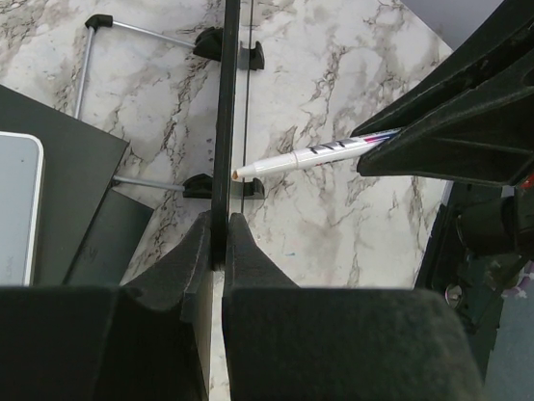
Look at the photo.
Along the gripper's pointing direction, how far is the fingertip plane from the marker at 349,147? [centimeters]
4.7 cm

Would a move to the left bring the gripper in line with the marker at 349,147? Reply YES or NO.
NO

